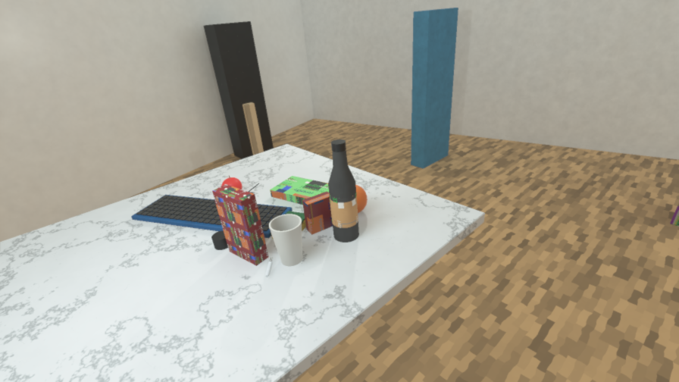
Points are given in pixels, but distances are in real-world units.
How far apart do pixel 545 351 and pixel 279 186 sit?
4.021ft

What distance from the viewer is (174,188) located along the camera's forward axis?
1.119 m

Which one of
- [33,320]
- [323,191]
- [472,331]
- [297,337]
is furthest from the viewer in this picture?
[472,331]

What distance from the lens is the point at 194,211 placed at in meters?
0.932

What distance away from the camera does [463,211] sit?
0.849 meters

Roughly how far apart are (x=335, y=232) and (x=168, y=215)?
477mm

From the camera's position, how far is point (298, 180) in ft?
3.390

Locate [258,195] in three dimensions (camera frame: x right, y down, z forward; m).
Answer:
(-0.246, 0.013, 1.024)

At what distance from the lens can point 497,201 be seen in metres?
2.360

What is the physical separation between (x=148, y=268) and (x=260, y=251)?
256 millimetres

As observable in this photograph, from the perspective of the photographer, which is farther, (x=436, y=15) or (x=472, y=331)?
(x=436, y=15)

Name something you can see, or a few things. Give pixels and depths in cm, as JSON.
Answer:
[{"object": "box", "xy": [317, 213], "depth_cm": 79.9}, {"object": "cup", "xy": [288, 239], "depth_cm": 67.5}, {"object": "cylinder", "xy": [219, 240], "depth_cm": 77.6}, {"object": "bottle", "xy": [342, 195], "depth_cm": 71.9}]

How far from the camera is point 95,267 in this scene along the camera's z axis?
2.515ft

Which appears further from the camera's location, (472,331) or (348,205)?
(472,331)

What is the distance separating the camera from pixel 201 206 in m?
0.952

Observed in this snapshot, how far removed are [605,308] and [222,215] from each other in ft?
5.513

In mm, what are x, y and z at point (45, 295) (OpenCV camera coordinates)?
(-602, 215, 695)

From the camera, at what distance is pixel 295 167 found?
119.6 centimetres
